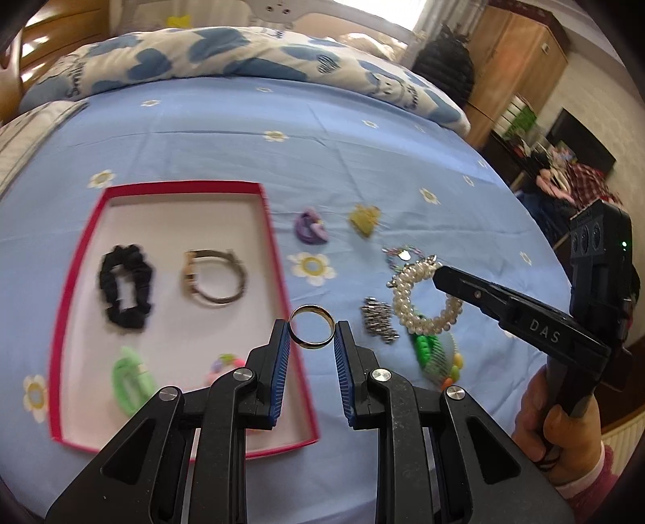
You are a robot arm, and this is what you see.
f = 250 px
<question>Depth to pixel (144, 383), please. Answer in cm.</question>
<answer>~13.9 centimeters.</answer>
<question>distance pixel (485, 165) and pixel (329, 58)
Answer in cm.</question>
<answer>~77.4 centimeters.</answer>
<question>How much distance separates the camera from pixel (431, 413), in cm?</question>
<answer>~6.2 centimeters.</answer>
